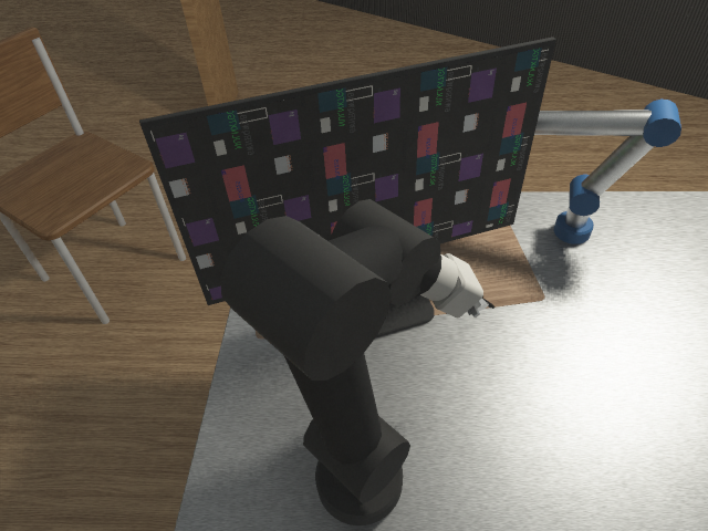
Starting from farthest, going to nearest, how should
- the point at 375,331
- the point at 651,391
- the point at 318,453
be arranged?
the point at 651,391, the point at 318,453, the point at 375,331

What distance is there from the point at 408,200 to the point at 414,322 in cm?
24.7

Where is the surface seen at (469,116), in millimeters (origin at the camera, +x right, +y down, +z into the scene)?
(175, -226, 840)

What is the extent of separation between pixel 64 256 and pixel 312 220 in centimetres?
122.8

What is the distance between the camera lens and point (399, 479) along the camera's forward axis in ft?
2.681

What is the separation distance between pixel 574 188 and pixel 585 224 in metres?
0.093

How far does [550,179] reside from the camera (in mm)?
2486

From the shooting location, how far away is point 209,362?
1.897 m

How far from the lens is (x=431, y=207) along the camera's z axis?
0.953 metres

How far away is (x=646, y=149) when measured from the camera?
3.268 ft

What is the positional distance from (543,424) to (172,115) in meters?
0.730

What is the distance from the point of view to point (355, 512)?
78.8 centimetres

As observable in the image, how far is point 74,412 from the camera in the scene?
1.788 meters

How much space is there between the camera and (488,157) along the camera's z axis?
912 mm

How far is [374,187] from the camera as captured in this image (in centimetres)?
88.0

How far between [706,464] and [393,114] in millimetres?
713

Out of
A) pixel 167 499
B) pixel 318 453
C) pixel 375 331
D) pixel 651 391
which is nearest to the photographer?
pixel 375 331

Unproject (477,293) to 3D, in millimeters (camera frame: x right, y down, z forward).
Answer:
(172, 39, 774)

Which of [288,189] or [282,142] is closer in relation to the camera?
[282,142]

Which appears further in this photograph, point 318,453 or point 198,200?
point 198,200

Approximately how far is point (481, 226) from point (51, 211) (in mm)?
1410

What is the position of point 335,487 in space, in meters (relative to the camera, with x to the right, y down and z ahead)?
(-0.027, 0.326, 0.813)

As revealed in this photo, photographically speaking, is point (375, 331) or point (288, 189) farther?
point (288, 189)
